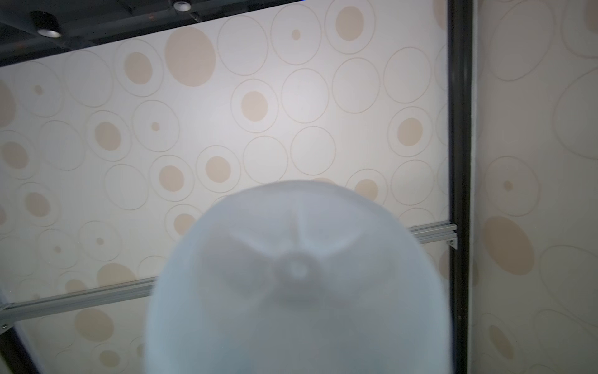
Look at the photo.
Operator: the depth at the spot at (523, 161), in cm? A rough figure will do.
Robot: Maybe 35 centimeters.
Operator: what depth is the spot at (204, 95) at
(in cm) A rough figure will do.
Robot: Somewhere near 44 centimeters.
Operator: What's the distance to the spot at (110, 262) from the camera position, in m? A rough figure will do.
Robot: 0.53 meters.
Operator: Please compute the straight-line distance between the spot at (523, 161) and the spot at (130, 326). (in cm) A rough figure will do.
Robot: Somewhere around 97 centimeters.
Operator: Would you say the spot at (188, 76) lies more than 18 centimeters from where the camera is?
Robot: Yep
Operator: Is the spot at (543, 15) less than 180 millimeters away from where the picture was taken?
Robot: Nope
